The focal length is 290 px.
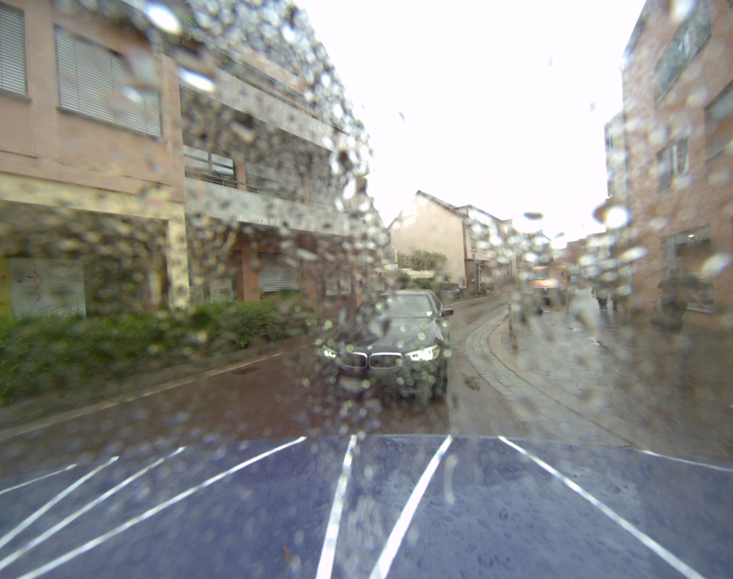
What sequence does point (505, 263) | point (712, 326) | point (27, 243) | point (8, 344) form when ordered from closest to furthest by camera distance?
point (8, 344) < point (27, 243) < point (712, 326) < point (505, 263)

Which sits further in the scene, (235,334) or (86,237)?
(86,237)

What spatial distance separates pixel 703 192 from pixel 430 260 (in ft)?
63.6

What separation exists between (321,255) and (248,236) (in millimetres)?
3609

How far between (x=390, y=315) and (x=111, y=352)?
4986mm

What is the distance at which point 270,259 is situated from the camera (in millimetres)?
11359

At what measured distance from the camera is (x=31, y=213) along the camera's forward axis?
4.75 m

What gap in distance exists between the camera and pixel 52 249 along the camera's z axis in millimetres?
6610

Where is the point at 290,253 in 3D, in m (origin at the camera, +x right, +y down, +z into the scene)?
(-3.21, -1.52, 11.91)

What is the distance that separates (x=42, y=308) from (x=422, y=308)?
8.92m

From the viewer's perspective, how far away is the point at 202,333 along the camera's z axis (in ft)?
18.8

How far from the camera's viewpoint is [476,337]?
814 cm

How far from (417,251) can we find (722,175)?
18.7m

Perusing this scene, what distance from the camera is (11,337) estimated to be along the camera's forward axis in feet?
11.6

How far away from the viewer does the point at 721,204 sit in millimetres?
7070

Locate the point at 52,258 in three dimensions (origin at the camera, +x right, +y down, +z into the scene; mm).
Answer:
(-7607, -745, 6620)

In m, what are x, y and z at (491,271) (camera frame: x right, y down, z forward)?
(13.94, -2.05, 32.94)

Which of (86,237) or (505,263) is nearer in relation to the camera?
(86,237)

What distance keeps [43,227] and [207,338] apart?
418cm

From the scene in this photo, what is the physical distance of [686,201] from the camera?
8.57 m

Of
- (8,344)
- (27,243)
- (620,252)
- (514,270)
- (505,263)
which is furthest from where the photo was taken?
(514,270)

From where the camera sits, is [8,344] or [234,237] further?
[234,237]

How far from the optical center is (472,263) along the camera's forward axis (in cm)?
2825
